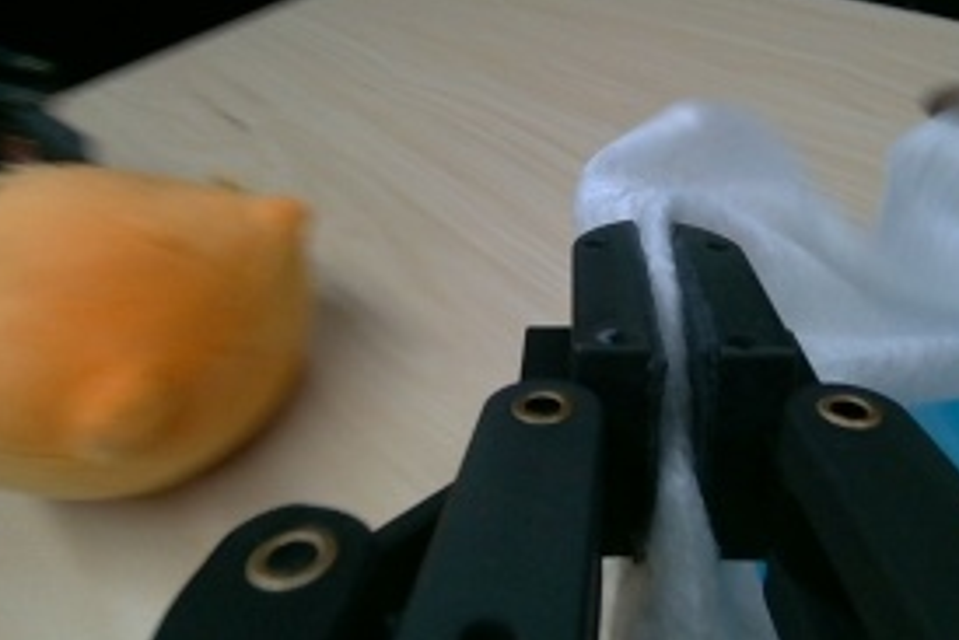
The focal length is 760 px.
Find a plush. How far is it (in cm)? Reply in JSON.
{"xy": [96, 323], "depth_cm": 22.6}
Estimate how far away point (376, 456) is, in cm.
26.0
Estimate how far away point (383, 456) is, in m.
0.260
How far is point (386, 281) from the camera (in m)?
0.334
